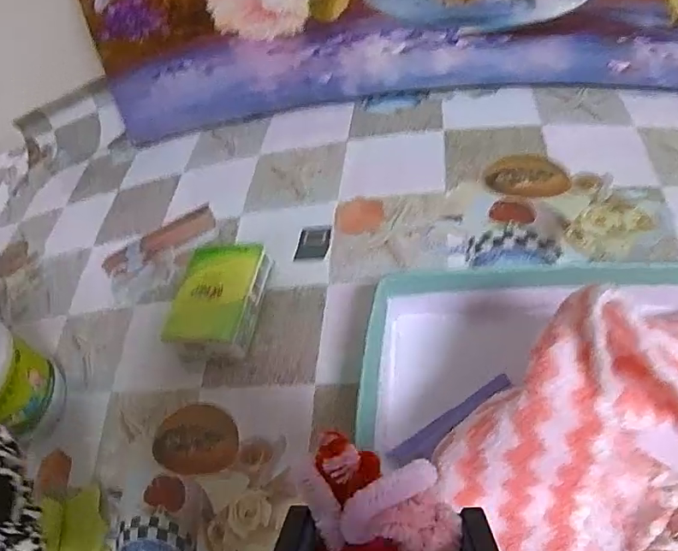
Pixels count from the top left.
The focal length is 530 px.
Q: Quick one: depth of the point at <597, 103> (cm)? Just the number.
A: 34.3
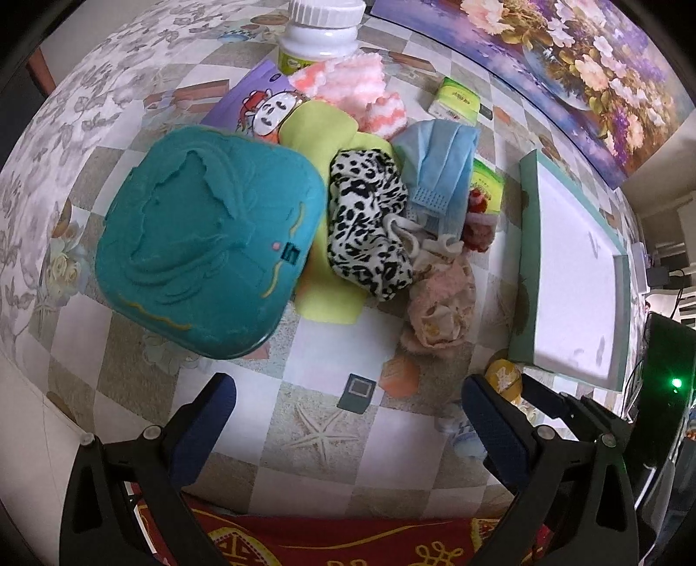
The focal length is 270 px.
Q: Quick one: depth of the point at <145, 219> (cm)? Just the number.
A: 7.1
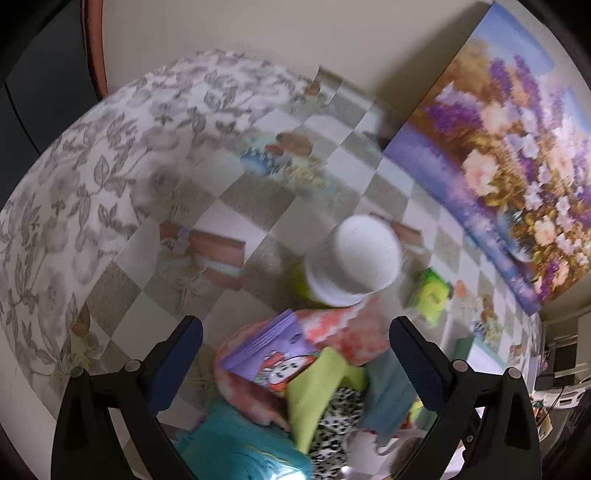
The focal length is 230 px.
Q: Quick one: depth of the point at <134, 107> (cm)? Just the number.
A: 25.0
